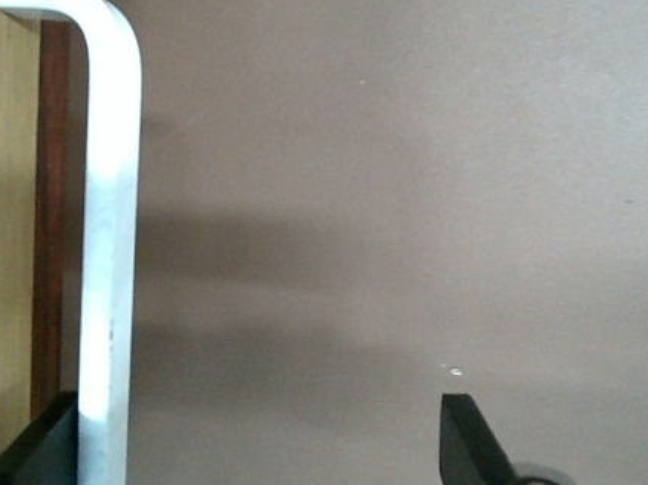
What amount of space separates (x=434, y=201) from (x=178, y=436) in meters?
0.17

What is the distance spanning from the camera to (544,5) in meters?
0.25

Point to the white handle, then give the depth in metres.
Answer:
[109, 270], 0.127 metres

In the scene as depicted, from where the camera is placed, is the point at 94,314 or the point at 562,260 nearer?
the point at 94,314

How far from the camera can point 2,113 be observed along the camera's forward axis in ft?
0.44

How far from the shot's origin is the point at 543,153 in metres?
0.26

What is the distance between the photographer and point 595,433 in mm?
270

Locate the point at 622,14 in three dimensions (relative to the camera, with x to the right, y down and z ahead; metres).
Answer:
(0.125, -0.096, 0.246)

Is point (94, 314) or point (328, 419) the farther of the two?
point (328, 419)

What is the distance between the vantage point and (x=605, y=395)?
0.27 m

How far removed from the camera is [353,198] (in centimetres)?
27.2

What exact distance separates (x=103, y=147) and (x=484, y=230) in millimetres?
186

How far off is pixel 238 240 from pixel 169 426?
10.1 cm

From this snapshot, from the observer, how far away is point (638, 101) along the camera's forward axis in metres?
0.25

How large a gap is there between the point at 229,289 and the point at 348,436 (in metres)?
0.09

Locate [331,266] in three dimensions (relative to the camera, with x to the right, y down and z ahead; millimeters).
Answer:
(3, 11, 278)

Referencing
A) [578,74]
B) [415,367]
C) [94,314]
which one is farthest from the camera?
[415,367]

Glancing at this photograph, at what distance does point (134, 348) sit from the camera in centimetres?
29.7
